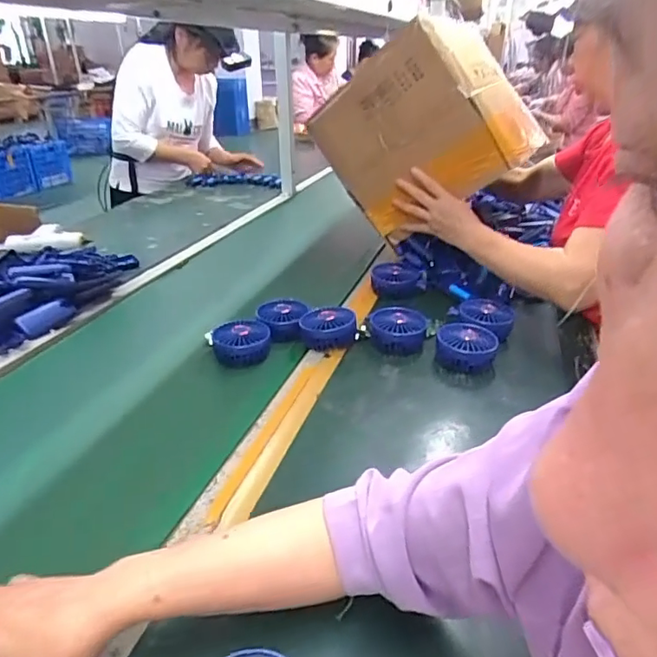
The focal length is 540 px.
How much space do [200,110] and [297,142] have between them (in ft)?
2.111

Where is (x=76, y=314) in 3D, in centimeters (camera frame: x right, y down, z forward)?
(-42.2, -2.4, 89.8)

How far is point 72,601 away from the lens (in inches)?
14.49

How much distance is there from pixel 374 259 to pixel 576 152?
1.555 ft

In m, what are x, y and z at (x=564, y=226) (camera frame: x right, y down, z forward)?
(0.393, -0.170, 0.893)

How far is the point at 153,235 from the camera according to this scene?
128.8 centimetres

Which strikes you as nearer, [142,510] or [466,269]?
[142,510]

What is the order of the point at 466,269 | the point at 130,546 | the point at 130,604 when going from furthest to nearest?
the point at 466,269, the point at 130,546, the point at 130,604

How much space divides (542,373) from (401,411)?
22.9 cm

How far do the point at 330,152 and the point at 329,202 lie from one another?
72.3 centimetres

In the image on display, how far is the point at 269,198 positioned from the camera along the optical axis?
5.184ft

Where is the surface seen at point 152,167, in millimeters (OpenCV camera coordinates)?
(-562, -512, 1708)

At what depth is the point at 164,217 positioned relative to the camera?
4.560ft

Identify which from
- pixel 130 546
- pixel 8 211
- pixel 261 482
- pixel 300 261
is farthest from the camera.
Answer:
pixel 8 211

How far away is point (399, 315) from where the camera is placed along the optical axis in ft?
2.696

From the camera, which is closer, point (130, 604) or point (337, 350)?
point (130, 604)

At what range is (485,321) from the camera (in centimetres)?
82.8

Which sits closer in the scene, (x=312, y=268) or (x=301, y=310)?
(x=301, y=310)

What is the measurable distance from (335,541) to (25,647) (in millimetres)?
219

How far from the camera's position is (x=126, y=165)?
171.5 cm

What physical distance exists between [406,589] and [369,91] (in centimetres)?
73.5

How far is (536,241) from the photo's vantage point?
117.6 cm

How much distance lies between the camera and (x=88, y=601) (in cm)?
36.7
